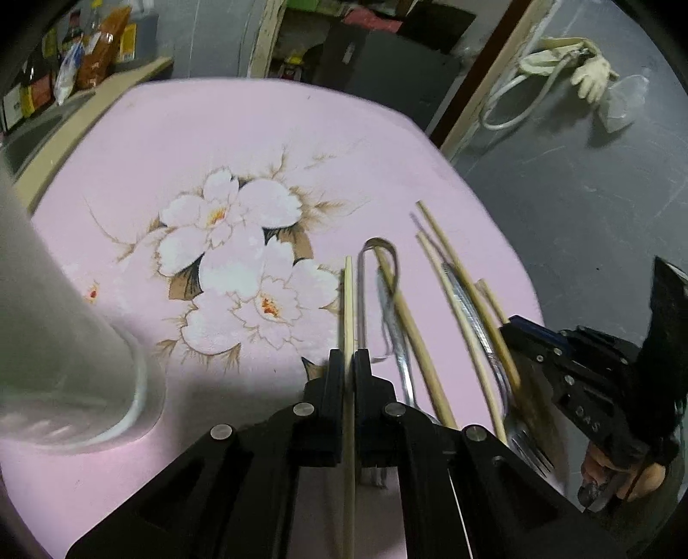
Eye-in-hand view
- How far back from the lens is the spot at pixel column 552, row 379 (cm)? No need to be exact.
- Maybe 12 cm.
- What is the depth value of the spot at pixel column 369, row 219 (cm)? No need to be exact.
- It's about 20 cm away.
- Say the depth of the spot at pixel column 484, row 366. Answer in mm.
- Looks like 159 mm.
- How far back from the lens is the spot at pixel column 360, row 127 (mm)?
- I'd estimate 276 mm.
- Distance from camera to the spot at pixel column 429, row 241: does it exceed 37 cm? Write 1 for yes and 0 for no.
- 0
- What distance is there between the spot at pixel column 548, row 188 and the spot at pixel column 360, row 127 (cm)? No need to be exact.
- Straight line: 70 cm.
